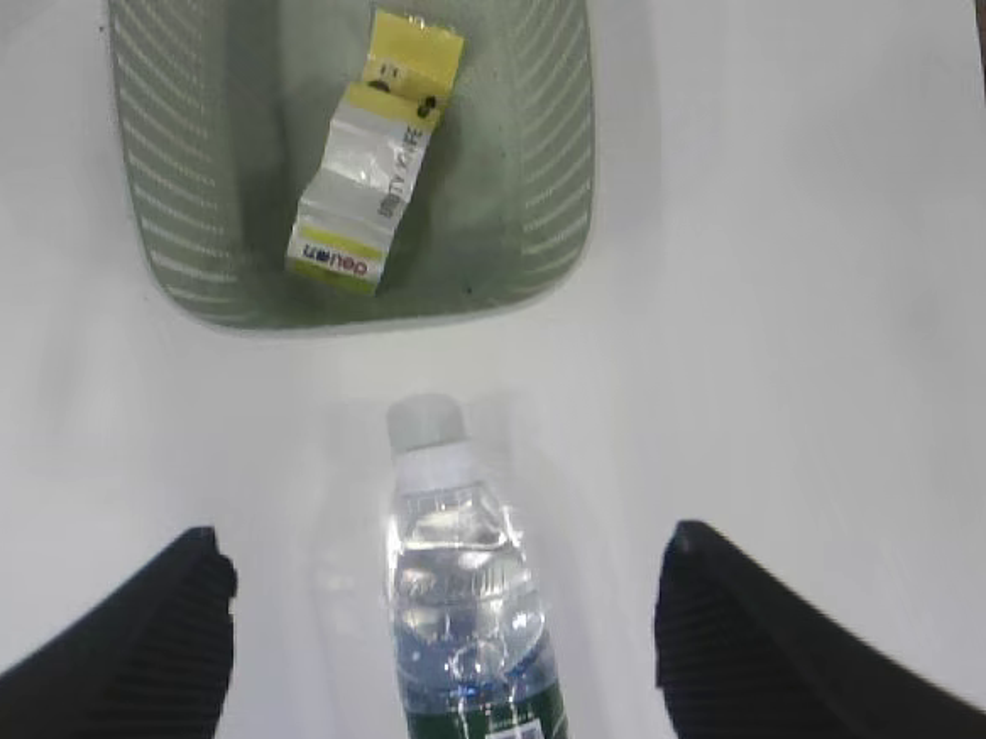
Q1. how much further forward from fingertips to the waste paper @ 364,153
Give it in mm.
A1. 241 mm.

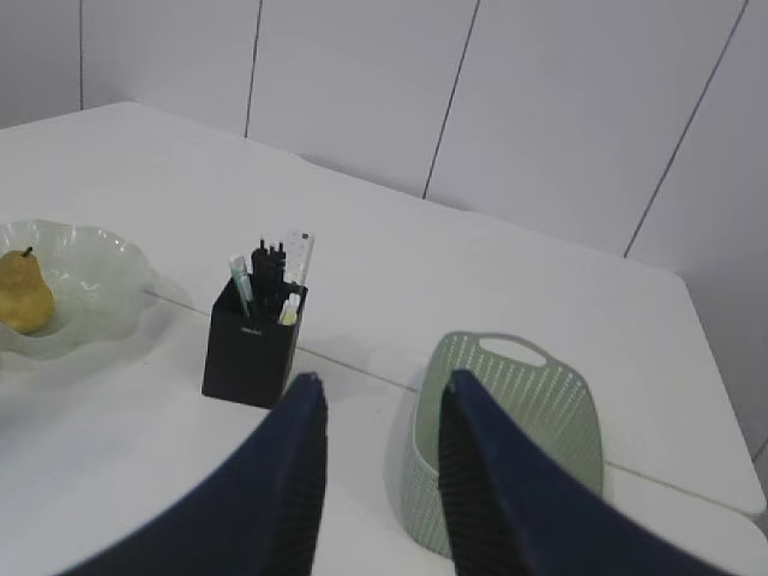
Q2. how much further forward from fingertips to the pen holder @ 250,351
Give it in mm.
A2. 362 mm.

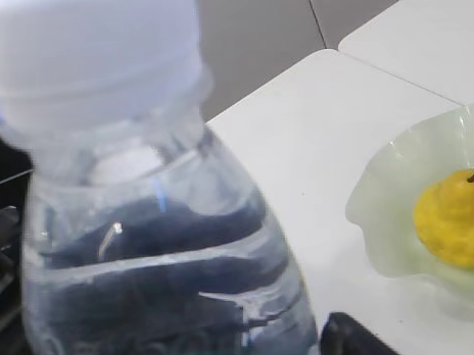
Q3. how much further forward from fingertips to the pale green ruffled plate @ 387,204
Give it in mm.
A3. 316 mm.

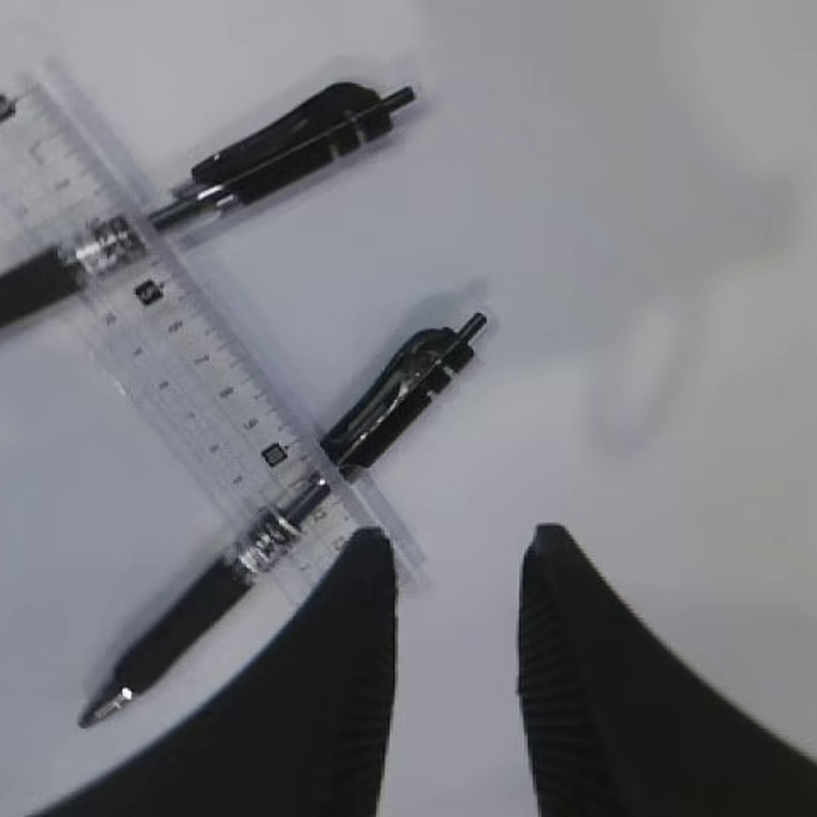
Q4. how much further forward from fingertips to the ruler @ 171,307
Give it in mm.
A4. 89 mm.

